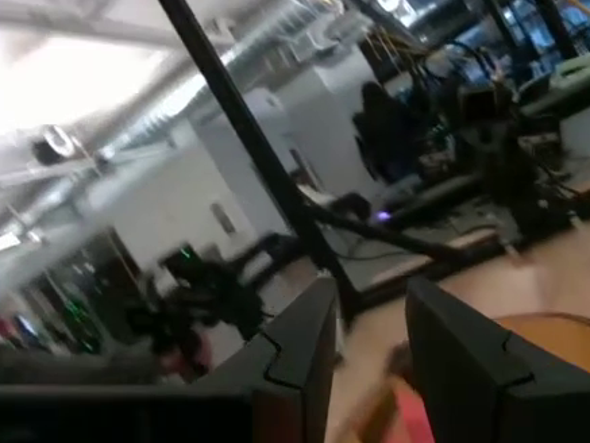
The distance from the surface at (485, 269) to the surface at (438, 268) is 9.1 centimetres.
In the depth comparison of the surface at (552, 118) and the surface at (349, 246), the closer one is the surface at (552, 118).
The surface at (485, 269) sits 69.4 centimetres from the camera.
